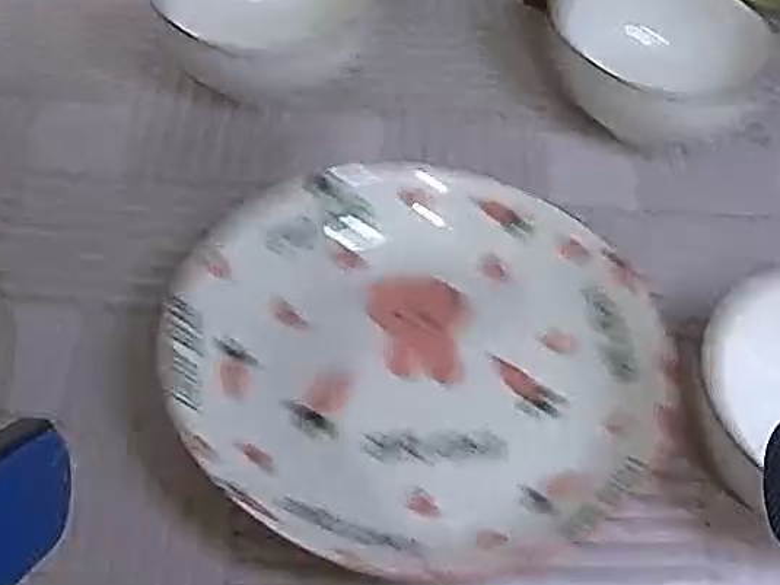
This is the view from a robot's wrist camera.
Q1. Please work out how wide the pink rabbit plate is.
A1. 200 mm

